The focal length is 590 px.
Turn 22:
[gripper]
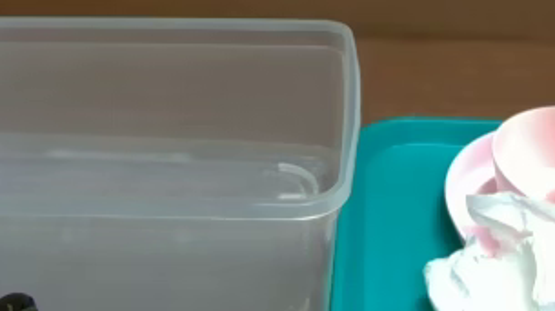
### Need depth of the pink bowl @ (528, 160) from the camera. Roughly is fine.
about 374 mm

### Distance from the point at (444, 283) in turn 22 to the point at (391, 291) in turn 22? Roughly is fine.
about 37 mm

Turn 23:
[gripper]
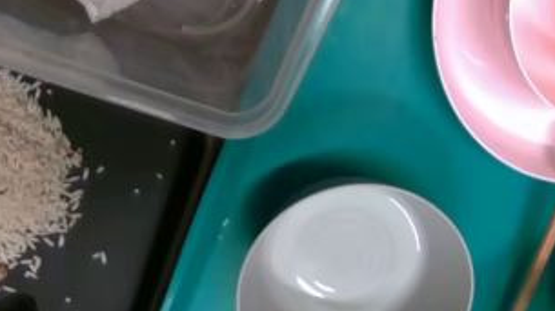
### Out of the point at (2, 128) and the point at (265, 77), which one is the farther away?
the point at (2, 128)

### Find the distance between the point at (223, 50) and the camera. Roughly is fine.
about 300 mm

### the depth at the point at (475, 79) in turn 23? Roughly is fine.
about 307 mm

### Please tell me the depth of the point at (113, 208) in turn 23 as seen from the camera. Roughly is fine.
about 326 mm

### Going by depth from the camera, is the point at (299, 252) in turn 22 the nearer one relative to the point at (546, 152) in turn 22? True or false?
true

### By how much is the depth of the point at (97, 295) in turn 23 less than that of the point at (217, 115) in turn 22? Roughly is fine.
65 mm

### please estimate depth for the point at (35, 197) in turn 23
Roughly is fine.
about 321 mm

